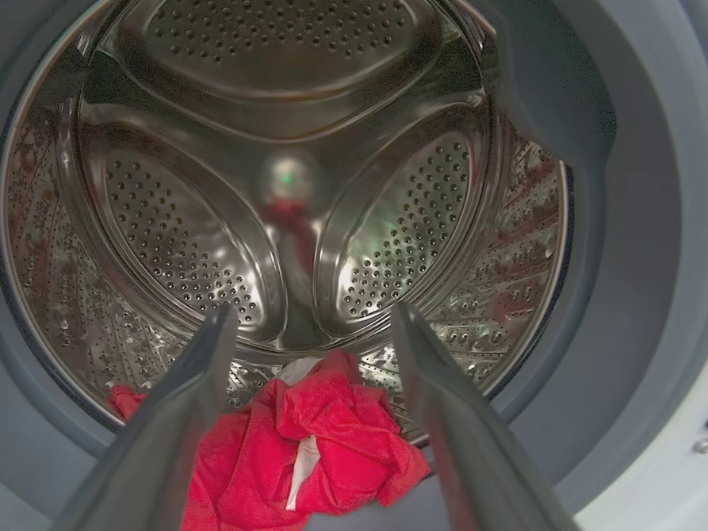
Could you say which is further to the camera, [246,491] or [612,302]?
[246,491]

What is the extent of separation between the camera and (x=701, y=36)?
103 mm

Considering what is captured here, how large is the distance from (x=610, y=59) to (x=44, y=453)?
28.6cm

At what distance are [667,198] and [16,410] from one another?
0.959ft

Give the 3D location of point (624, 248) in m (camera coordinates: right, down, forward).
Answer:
(0.102, -0.006, 0.154)

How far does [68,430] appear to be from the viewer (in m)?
0.198

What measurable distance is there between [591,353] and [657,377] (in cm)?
2.4

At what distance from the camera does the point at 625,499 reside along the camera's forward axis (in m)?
0.190

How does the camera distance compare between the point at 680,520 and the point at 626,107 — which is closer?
the point at 626,107

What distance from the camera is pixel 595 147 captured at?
147 millimetres

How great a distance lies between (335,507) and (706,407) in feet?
0.605

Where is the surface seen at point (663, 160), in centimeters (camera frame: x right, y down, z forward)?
(9.3, -3.2, 12.3)

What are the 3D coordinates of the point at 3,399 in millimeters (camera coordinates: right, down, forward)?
(-176, 68, 169)

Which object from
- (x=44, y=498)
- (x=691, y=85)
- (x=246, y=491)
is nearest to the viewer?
(x=691, y=85)

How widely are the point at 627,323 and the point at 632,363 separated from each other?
0.015 meters

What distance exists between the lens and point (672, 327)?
0.144 meters

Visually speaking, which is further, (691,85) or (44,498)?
(44,498)

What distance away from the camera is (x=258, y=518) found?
208 millimetres

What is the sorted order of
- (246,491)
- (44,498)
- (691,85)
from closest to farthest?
(691,85) → (44,498) → (246,491)

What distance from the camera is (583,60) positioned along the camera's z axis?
0.126 metres

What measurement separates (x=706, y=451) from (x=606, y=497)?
1.93 inches

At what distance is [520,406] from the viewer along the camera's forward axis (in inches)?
8.20

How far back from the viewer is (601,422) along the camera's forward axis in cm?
16.5
